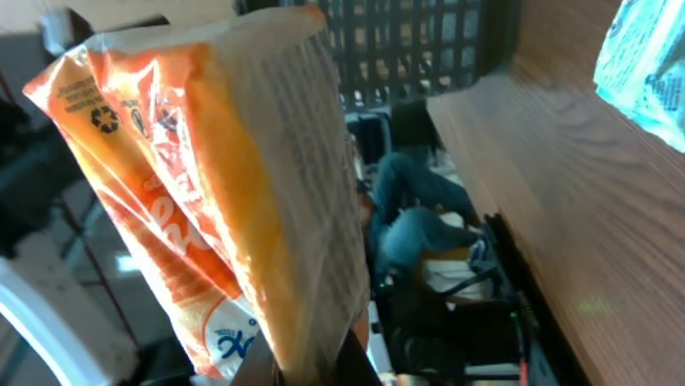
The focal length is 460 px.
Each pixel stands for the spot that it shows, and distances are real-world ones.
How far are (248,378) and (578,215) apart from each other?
0.387 meters

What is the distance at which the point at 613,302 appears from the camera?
359 millimetres

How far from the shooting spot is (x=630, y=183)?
1.071ft

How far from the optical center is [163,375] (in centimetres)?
47.5

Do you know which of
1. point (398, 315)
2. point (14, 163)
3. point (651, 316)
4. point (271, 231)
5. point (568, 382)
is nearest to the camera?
point (271, 231)

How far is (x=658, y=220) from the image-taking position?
11.95 inches

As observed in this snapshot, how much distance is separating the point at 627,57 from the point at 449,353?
1.042ft

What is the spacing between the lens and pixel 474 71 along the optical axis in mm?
500

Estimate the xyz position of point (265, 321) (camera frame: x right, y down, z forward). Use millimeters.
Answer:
(-12, 19, 69)

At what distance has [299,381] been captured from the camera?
0.245 feet

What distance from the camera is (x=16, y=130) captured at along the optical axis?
0.387 metres

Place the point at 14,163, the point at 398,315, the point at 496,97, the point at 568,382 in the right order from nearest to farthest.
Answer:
the point at 14,163 < the point at 568,382 < the point at 398,315 < the point at 496,97

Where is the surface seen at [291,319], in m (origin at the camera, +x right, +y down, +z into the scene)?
(-0.008, 0.019, 0.070)

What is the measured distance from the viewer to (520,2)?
46.4 centimetres

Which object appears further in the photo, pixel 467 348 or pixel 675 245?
pixel 467 348

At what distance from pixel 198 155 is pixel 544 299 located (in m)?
0.478

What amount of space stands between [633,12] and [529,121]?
21.0cm

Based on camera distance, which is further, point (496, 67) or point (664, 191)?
point (496, 67)

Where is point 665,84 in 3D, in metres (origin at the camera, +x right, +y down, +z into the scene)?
(0.166, -0.056, 0.245)

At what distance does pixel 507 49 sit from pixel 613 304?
27.3 centimetres

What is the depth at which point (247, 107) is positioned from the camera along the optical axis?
0.198 ft

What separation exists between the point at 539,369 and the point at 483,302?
0.260ft

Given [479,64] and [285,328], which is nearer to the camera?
[285,328]
